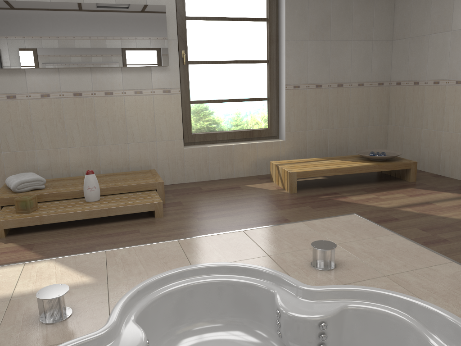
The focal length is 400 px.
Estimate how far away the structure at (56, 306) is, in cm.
195.8
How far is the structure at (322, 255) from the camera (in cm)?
240.8
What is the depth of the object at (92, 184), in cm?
342.6
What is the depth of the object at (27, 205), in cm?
321.7
